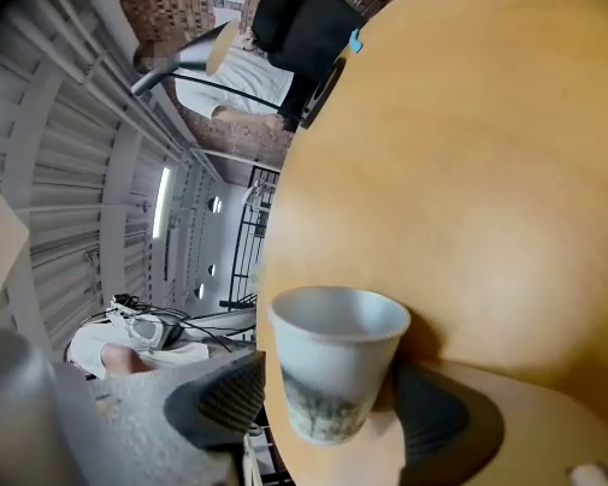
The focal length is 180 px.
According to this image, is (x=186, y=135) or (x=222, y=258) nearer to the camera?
(x=186, y=135)

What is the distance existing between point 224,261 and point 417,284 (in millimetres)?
5318

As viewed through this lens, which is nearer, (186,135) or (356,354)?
(356,354)

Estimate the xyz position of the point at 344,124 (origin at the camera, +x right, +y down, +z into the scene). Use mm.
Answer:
(59, -187, 257)

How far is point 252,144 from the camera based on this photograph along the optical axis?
3.397 m

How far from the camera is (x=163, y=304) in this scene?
152.57 inches

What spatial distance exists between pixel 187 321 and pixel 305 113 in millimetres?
951

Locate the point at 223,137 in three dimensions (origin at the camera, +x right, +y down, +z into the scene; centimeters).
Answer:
(-160.8, -208.6, 328.6)

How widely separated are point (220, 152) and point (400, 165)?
4.937m

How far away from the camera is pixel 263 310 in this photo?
60.3cm

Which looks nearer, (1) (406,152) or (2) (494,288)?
(2) (494,288)

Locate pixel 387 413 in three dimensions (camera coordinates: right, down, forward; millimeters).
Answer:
(54, 115, 83)

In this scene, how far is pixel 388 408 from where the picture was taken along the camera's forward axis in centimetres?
8.4

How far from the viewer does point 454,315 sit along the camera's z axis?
0.070m

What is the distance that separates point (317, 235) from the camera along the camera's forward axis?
269 millimetres

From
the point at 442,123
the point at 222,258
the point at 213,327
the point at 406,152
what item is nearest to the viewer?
the point at 442,123

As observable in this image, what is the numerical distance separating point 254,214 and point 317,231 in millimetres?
4418

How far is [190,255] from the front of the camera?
485.8cm

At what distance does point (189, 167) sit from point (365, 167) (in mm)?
5441

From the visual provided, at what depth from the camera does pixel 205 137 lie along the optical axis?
3409mm

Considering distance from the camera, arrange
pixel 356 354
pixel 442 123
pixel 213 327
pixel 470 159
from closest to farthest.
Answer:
pixel 356 354 < pixel 470 159 < pixel 442 123 < pixel 213 327

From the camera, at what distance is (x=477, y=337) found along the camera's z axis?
0.056 metres

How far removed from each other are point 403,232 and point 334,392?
0.109 meters
